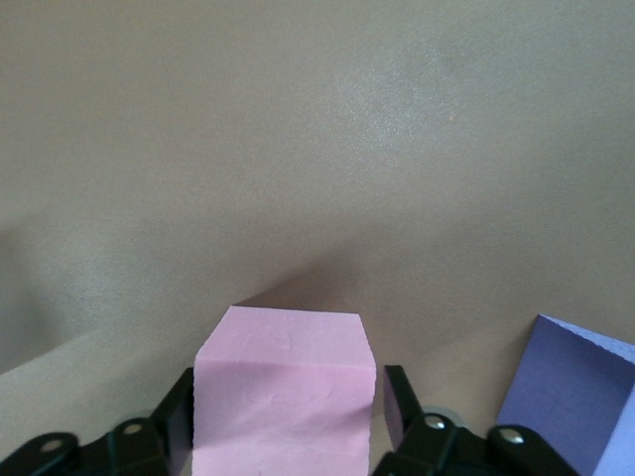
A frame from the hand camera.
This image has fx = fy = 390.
| sensor-to-loose pink block near (285, 397) distance | 5.1 inches |
| sensor-to-point at (361, 190) distance | 7.0 inches |
| sensor-to-point at (356, 201) distance | 7.0 inches |
| sensor-to-point at (71, 107) distance | 6.8 inches |
| sensor-to-point at (612, 316) distance | 7.4 inches |
| sensor-to-point at (41, 209) distance | 7.0 inches |
| estimated depth of the point at (357, 438) | 5.2 inches |
| the point at (308, 389) depth value | 5.1 inches |
